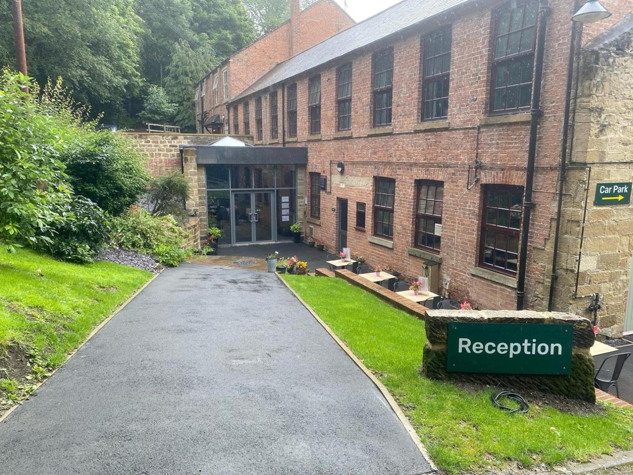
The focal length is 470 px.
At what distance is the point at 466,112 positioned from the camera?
37.1ft

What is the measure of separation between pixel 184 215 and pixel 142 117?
98.5 feet

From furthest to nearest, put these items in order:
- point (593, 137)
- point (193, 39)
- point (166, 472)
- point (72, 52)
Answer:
point (193, 39)
point (72, 52)
point (593, 137)
point (166, 472)

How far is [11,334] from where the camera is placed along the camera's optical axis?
5.99 metres

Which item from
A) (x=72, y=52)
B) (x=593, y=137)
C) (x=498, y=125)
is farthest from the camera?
(x=72, y=52)

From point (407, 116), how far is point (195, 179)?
9354 millimetres

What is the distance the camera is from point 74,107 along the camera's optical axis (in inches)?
1286

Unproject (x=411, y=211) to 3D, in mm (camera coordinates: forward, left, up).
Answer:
(13539, -2715, 749)

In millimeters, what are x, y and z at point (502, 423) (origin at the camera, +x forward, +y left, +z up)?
(4992, -1960, -1960)

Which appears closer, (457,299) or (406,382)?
(406,382)

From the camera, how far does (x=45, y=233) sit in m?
11.0

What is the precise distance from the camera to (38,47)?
89.5 feet

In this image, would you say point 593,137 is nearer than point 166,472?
No

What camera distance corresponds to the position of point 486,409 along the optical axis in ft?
17.3

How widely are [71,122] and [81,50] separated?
14.7 m

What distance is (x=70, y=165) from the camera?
12336 mm

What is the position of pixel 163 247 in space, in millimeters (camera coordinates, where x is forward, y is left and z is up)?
(15195, 4903, -316)

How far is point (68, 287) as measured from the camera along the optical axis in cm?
880

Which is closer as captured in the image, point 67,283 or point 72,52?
point 67,283

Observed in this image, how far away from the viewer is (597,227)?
354 inches

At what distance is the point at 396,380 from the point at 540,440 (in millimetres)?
1796

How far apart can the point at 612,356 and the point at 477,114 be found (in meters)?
6.11

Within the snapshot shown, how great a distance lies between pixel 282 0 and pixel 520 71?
58.8 m
